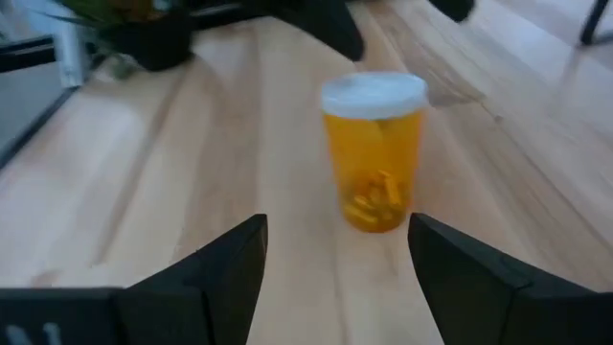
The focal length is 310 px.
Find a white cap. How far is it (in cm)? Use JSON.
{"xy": [369, 95], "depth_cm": 12.4}
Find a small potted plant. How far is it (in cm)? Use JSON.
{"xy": [144, 32], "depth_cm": 32.2}
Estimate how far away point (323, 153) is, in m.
0.22
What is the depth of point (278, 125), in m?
0.25
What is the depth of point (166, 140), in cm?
26.1
